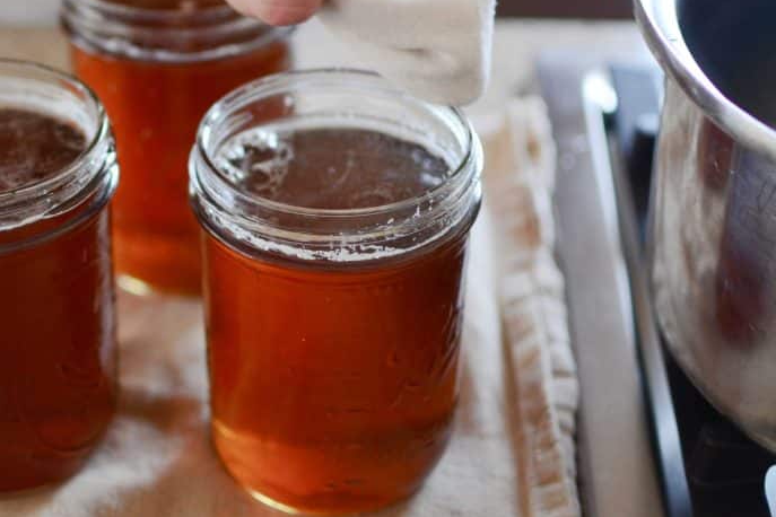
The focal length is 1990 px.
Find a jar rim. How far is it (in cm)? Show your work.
Pixel: (338, 218)
Opposite edges: (190, 159), (479, 183)
Span in the image = sqrt((479 - 190)^2 + (183 - 159)^2) = 290 px
Actual span: about 8.5 cm
Depth = focal length * actual span / span in the image = 1990 * 8.5 / 290 = 58.3 cm
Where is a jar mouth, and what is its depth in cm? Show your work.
Pixel: (336, 221)
Opposite edges: (190, 164), (479, 175)
Span in the image = sqrt((479 - 190)^2 + (175 - 164)^2) = 289 px
Actual span: about 8.5 cm
Depth = focal length * actual span / span in the image = 1990 * 8.5 / 289 = 58.5 cm
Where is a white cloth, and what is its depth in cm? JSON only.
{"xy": [416, 23], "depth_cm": 56.4}
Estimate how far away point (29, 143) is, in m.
0.622
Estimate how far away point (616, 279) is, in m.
0.687
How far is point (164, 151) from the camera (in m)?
0.690
